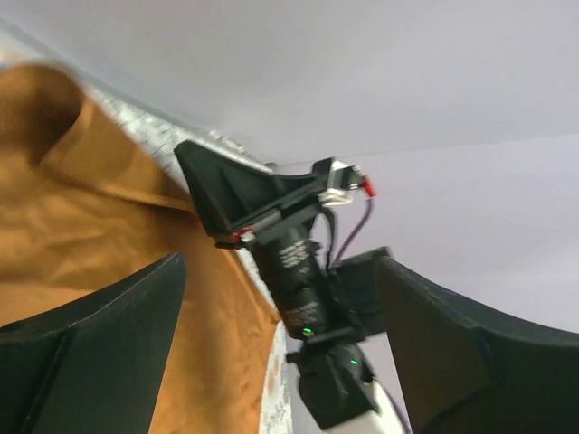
Which of these two is further from the camera: the spot at pixel (469,160), the spot at pixel (173,226)?
Answer: The spot at pixel (469,160) is the farther one.
From the viewpoint of this shot, is the spot at pixel (207,196) under 100 millimetres away? Write 1 for yes and 0 for no.
Answer: 0
The spot at pixel (194,67) farther than the spot at pixel (79,164) by?
Answer: Around 57 millimetres deeper.
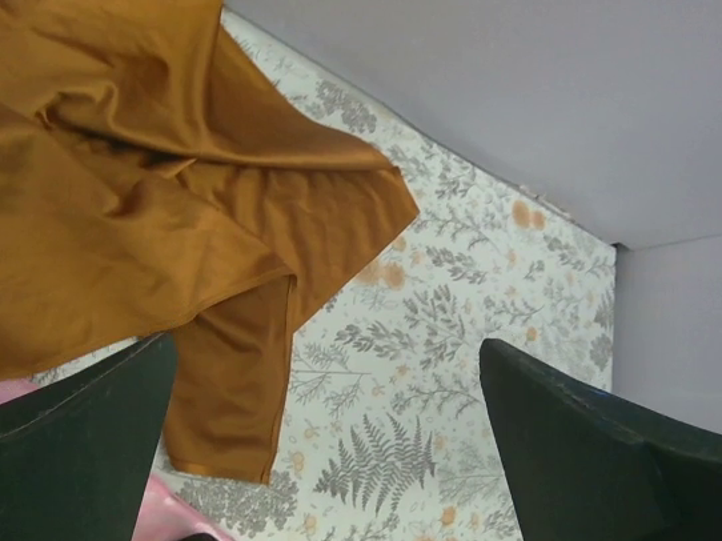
Which of these two is further from the camera: the spot at pixel (300,373), the spot at pixel (95,413)?
Answer: The spot at pixel (300,373) is the farther one.
From the viewpoint of this shot, is the spot at pixel (458,199) under 470 millimetres away? Write 1 for yes and 0 for no.
Answer: 0
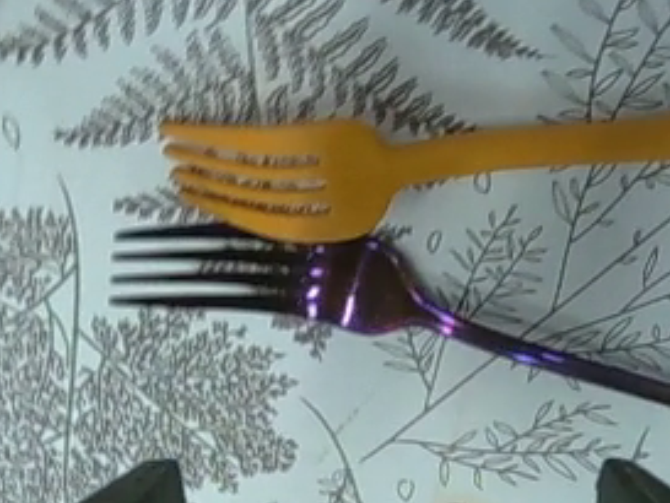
Which of these two is further from the camera: the spot at pixel (344,447), the spot at pixel (104,136)?
Answer: The spot at pixel (344,447) is the farther one.
From the viewpoint of this shot, is the spot at pixel (28,344) under 400 millimetres away? Write 1 for yes and 0 for no.
Answer: 1
